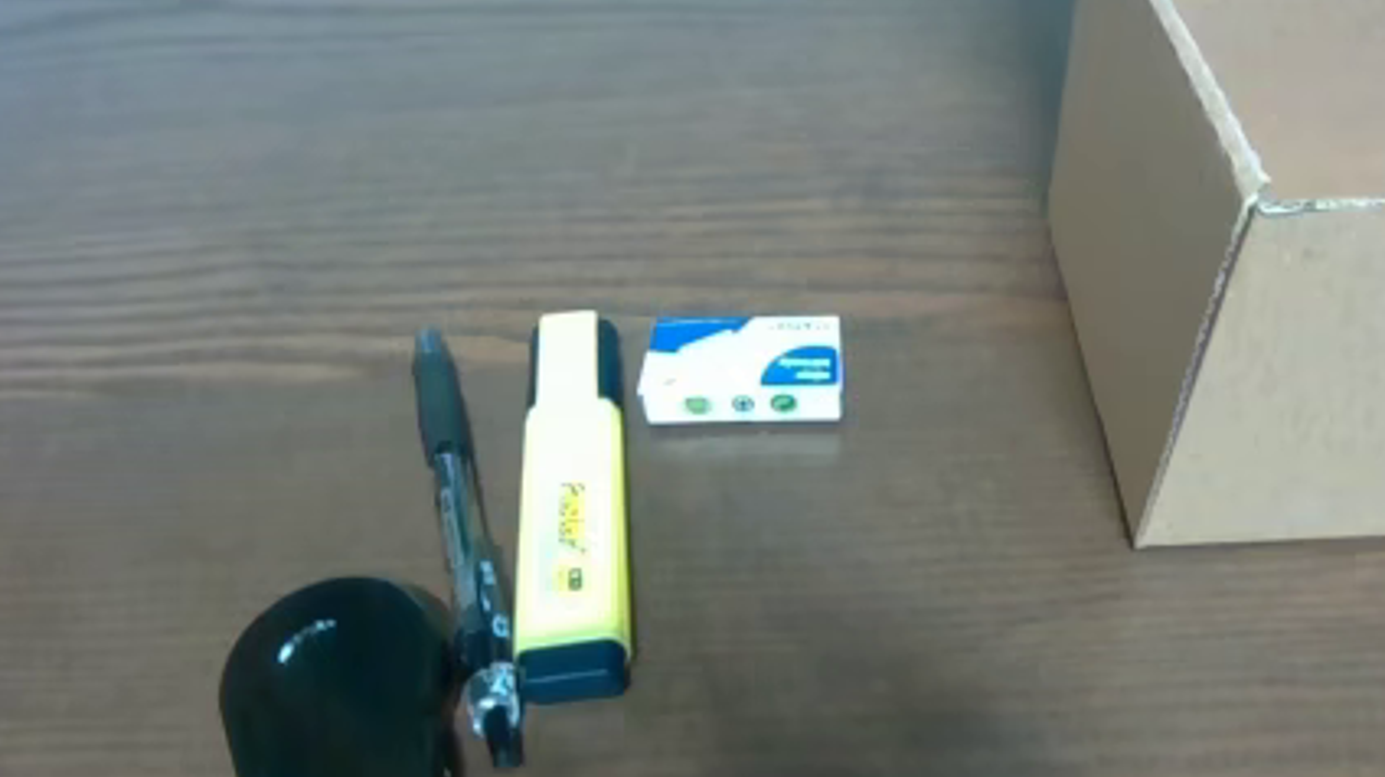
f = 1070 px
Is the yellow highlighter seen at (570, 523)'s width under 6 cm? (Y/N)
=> Y
